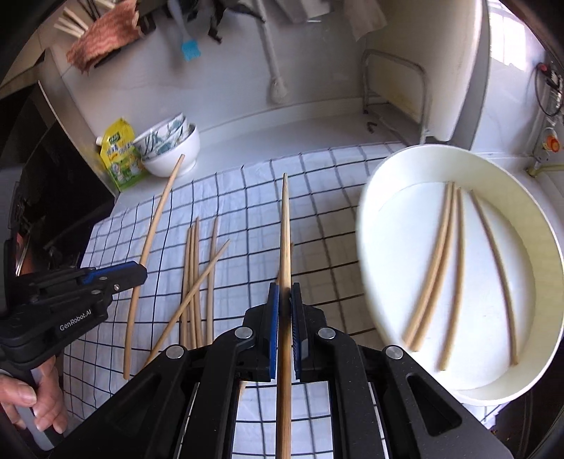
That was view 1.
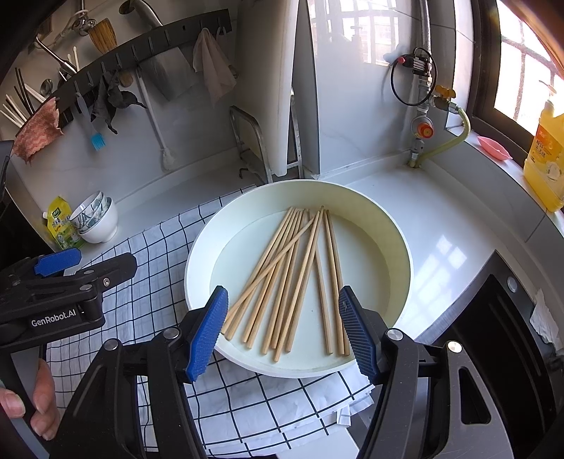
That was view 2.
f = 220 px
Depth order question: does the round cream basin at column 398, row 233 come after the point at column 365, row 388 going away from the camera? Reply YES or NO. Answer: YES
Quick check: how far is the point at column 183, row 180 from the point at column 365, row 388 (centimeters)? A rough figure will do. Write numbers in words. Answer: Sixty-two centimetres
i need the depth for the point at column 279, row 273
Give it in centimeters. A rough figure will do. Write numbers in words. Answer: Thirty centimetres
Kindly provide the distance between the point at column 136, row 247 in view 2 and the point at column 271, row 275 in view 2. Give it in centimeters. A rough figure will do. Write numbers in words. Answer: Thirty-two centimetres
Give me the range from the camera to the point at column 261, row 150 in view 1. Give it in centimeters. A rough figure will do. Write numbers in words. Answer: Forty centimetres
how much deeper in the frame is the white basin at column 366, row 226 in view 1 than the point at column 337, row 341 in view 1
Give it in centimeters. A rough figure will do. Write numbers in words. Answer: Nine centimetres
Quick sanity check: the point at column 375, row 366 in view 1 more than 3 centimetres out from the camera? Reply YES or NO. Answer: YES
